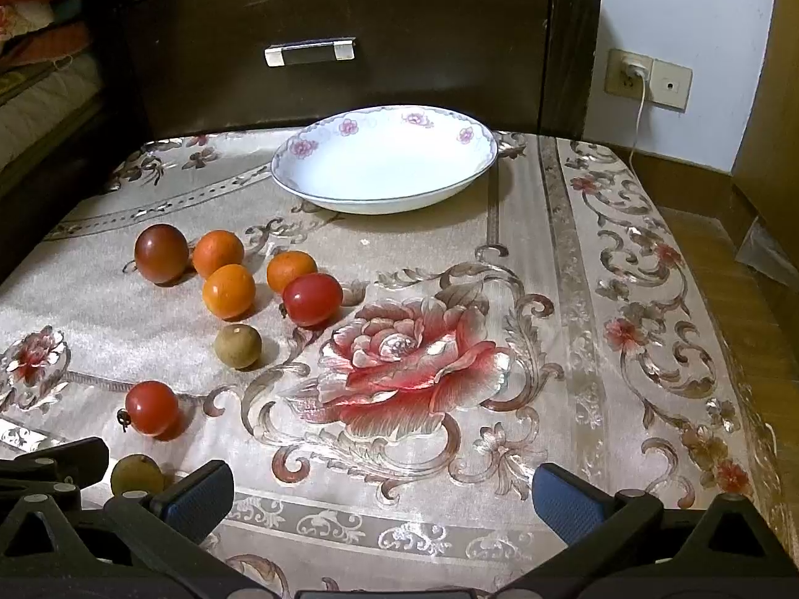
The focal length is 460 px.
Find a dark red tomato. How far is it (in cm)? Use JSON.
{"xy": [311, 297], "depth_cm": 24.6}
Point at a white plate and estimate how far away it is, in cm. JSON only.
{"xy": [377, 160], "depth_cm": 37.2}
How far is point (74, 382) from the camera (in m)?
0.241
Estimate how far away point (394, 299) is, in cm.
26.8
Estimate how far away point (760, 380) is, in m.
0.514
